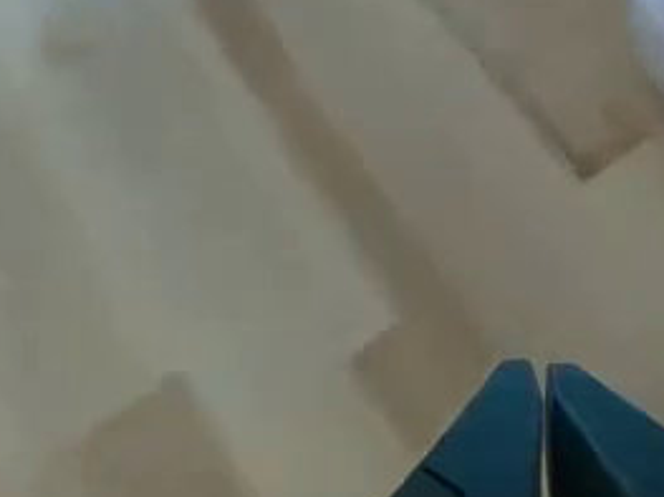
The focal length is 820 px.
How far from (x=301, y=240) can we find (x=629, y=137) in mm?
71

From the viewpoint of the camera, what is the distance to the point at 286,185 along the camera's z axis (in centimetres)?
18.1

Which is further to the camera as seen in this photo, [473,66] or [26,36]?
[26,36]

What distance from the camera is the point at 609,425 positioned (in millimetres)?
81

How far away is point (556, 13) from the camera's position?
170 millimetres

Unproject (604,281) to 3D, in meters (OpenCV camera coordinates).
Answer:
(0.052, 0.006, 0.150)

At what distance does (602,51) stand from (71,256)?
124 mm

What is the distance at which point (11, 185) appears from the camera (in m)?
0.208

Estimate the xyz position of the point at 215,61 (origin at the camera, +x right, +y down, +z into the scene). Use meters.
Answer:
(-0.026, -0.043, 0.198)

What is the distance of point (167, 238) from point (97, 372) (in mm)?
32

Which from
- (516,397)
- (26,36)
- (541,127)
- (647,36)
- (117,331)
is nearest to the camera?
(516,397)

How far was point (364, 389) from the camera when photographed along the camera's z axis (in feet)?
0.528

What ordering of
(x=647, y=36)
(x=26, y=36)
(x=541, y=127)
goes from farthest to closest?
(x=26, y=36) → (x=541, y=127) → (x=647, y=36)

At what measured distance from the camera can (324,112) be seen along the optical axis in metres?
0.184

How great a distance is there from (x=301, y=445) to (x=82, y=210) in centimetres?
7.7

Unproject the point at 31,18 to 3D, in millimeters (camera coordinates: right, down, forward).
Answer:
(-74, -58, 223)

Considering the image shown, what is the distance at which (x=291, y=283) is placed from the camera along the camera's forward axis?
0.174 meters

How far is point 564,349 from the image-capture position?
0.149m

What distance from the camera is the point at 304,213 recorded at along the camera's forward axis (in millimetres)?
178

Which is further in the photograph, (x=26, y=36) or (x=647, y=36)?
(x=26, y=36)

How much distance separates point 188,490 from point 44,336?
50 mm

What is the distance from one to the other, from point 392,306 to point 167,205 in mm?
58
